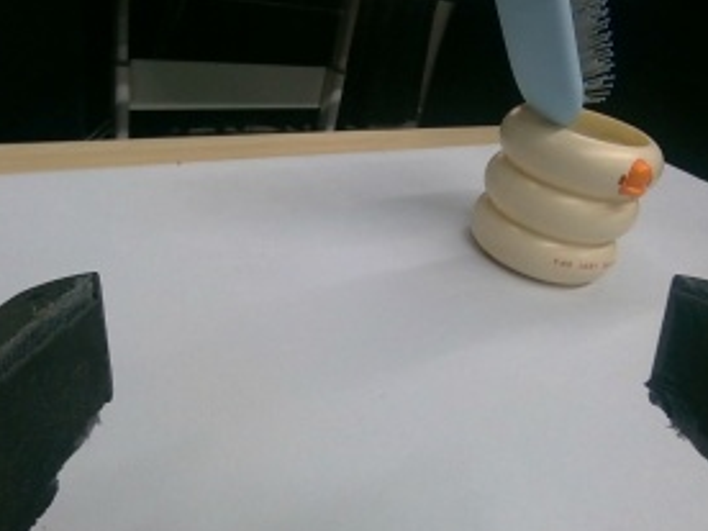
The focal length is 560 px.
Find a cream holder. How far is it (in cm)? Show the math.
Location: (570, 173)
Opposite edges: (489, 168), (634, 219)
Apparent span = √((634 − 489)² + (219 − 168)²) = 154 px
Actual span ≈ 9.5 cm
Distance from the camera = focal length × actual span ÷ apparent span = 560 × 9.5 ÷ 154 = 34.5 cm
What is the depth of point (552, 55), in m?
0.303
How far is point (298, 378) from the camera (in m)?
0.254
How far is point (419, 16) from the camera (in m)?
2.387
